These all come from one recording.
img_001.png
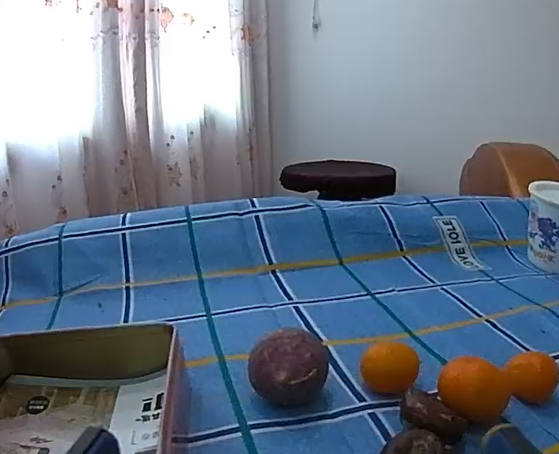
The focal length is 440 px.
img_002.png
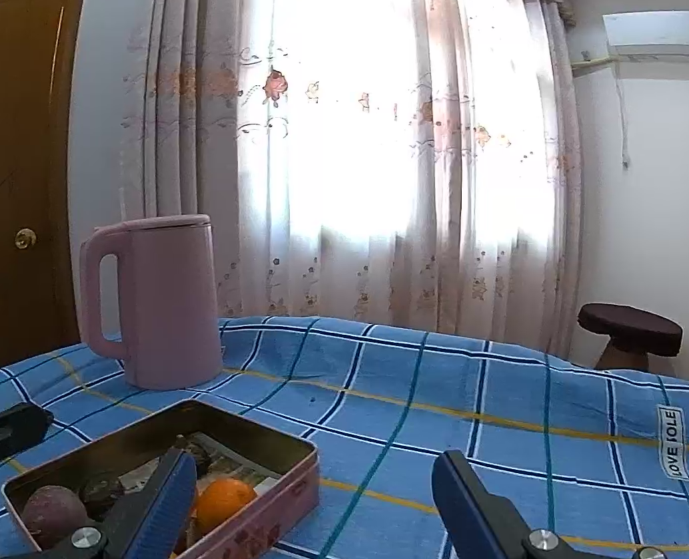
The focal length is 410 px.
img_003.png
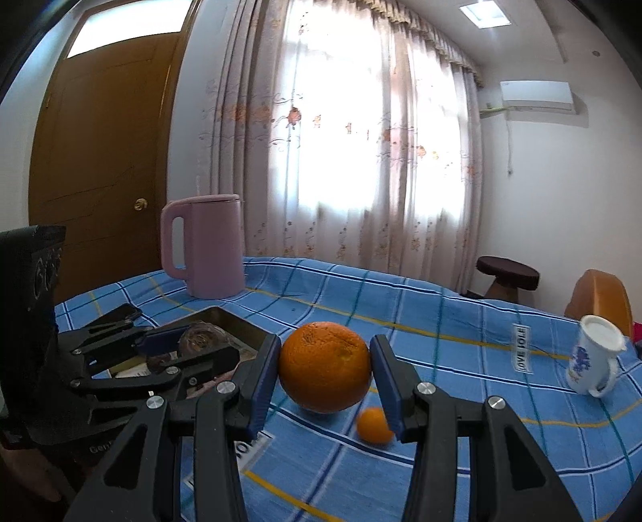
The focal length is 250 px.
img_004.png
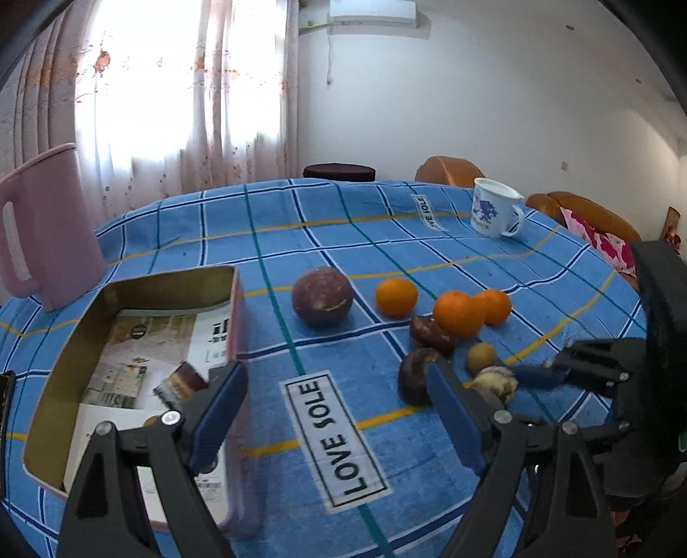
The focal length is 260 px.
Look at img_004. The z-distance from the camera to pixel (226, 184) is 1.44 m.
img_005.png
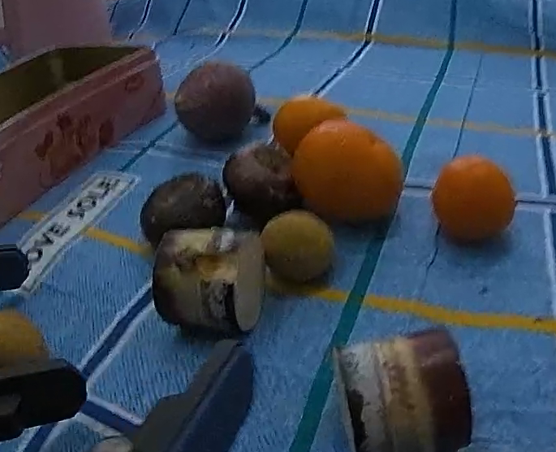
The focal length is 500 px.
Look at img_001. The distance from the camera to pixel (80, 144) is 1.34 m.
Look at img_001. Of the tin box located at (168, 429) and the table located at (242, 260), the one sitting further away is the table.
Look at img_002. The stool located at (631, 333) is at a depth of 1.61 m.
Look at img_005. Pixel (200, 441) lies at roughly 0.09 m from the camera.
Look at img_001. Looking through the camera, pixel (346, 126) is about 2.62 m away.
